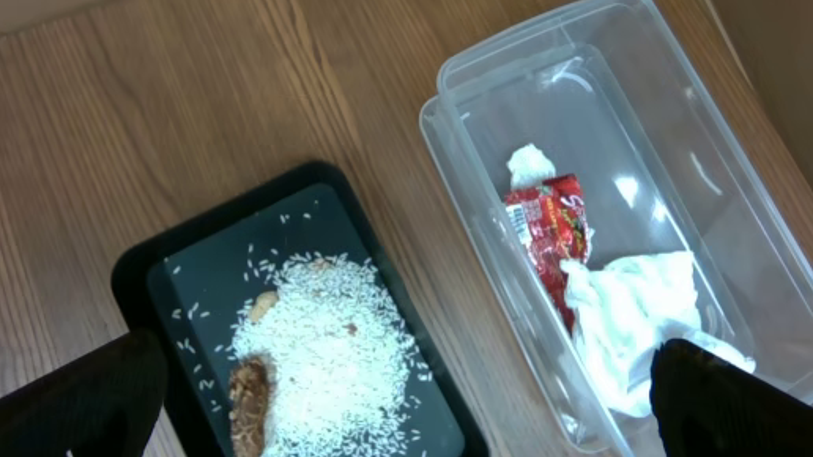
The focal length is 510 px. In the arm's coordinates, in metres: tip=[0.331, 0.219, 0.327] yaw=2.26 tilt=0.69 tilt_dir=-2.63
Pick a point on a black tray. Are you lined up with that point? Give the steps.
Black tray: pixel (183, 270)
Going straight down, the gripper lands at: (351, 309)
Offset right in the picture ≈ -0.133 m
Offset up in the picture ≈ 0.029 m
Picture right, in the arm's axes = (cos(yaw), sin(yaw)) = (cos(2.26), sin(2.26)) = (-0.636, 0.772)
Picture up, in the arm's axes = (-sin(yaw), cos(yaw)) = (-0.772, -0.636)
Move = offset right × picture right + offset up × picture up = -0.133 × (-0.636, 0.772) + 0.029 × (-0.772, -0.636) = (0.062, -0.121) m
New position = tip + move = (0.331, 0.219) + (0.062, -0.121) = (0.393, 0.098) m
Distance to move = √(0.062² + (-0.121)²) = 0.136 m
Lined up (within 0.02 m)? 0.136 ≥ 0.02, so no
